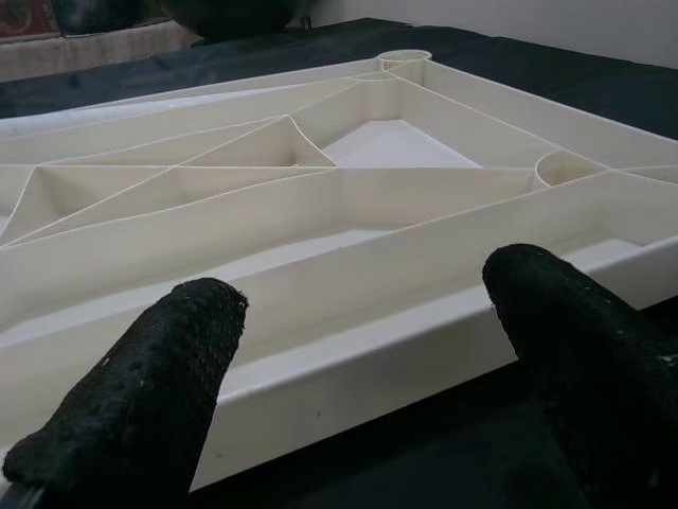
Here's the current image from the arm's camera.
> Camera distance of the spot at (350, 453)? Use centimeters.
Approx. 13.5 cm.
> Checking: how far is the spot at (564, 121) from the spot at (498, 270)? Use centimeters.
Approx. 20.1 cm.
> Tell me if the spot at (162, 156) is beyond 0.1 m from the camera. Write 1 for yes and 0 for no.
1
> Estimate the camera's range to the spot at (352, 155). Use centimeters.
Approx. 29.2 cm.
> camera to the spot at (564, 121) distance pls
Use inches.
Approx. 9.9 in.
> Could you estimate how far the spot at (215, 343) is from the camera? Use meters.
Approx. 0.086 m.
